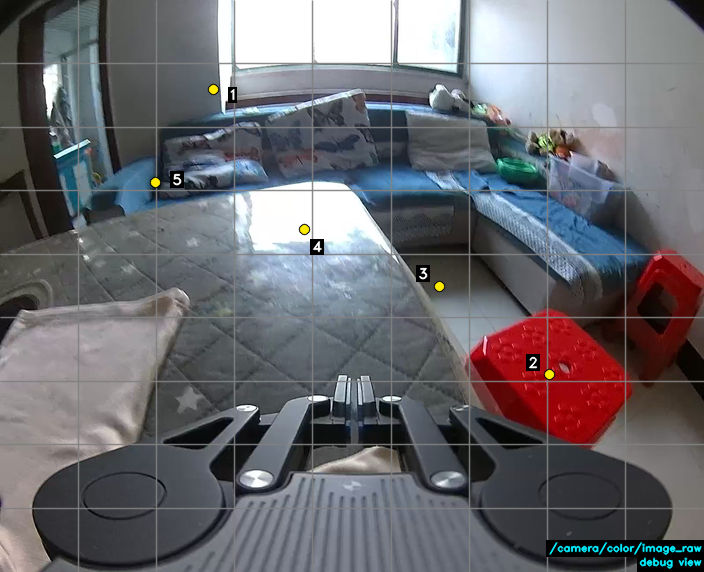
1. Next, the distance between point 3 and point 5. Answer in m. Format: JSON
{"value_m": 1.60}
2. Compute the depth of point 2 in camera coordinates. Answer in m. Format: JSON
{"value_m": 0.47}
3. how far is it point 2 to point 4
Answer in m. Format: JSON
{"value_m": 0.46}
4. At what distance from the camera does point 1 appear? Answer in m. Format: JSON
{"value_m": 1.54}
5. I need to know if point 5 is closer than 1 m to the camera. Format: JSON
{"value": false}
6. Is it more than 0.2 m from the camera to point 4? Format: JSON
{"value": true}
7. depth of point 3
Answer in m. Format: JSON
{"value_m": 1.43}
